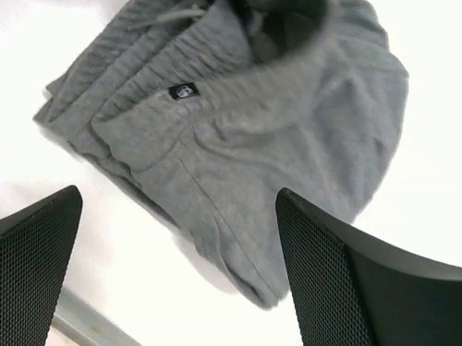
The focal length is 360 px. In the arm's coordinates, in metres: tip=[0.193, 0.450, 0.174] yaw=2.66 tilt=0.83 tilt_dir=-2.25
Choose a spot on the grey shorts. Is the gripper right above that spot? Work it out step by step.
Grey shorts: at (248, 104)
Going straight down, the gripper lands at: (147, 161)
Gap right in the image ≈ 0.081 m
Gap up in the image ≈ 0.047 m
Image right, in the arm's axes = (cos(yaw), sin(yaw)) = (cos(2.66), sin(2.66)) = (-0.886, 0.463)
Image up, in the arm's axes = (-sin(yaw), cos(yaw)) = (-0.463, -0.886)
Move = gap right × image right + gap up × image up = 0.081 × (-0.886, 0.463) + 0.047 × (-0.463, -0.886) = (-0.094, -0.004) m
Target = tip + move = (0.193, 0.450) + (-0.094, -0.004) = (0.099, 0.446) m
Length of the move = √((-0.094)² + (-0.004)²) = 0.094 m
Lined up (within 0.02 m)? 0.094 ≥ 0.02, so no
